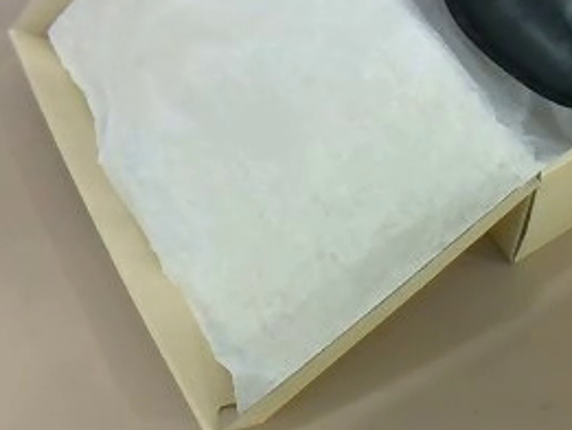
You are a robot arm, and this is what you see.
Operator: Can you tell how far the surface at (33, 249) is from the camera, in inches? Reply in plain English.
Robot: The surface at (33, 249) is at a depth of 20 in.
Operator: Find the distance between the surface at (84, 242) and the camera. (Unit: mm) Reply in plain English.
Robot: The z-distance from the camera to the surface at (84, 242) is 516 mm.
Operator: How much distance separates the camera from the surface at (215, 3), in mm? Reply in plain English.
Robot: In this image, the depth of the surface at (215, 3) is roughly 485 mm.
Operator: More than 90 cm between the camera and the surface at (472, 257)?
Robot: No
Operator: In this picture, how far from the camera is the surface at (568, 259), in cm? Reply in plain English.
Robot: From where the picture was taken, the surface at (568, 259) is about 46 cm away.
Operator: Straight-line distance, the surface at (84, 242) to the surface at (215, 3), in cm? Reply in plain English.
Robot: The vector from the surface at (84, 242) to the surface at (215, 3) has a length of 18 cm.
